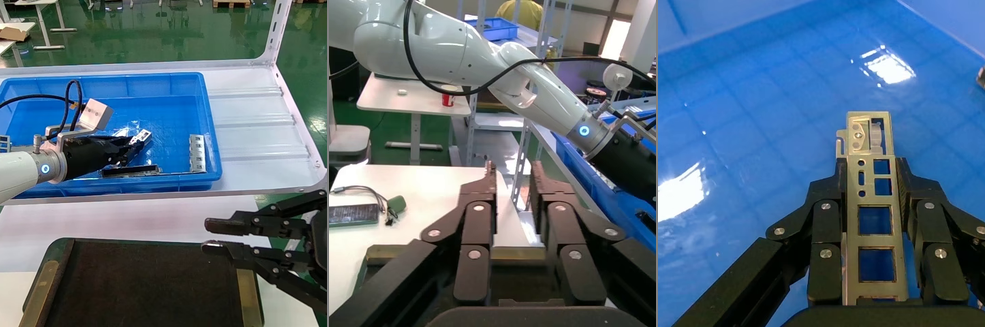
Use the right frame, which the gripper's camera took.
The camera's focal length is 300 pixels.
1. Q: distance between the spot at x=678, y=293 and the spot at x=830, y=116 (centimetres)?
15.6
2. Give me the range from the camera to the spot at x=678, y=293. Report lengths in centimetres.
17.5
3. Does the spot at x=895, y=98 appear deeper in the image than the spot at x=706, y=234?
yes
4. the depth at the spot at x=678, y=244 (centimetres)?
19.1
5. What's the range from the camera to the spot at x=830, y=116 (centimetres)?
24.0
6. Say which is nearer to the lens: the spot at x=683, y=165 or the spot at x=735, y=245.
spot at x=735, y=245
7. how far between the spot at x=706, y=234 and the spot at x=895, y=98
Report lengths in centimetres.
17.6
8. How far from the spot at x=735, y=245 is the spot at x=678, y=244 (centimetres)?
3.5
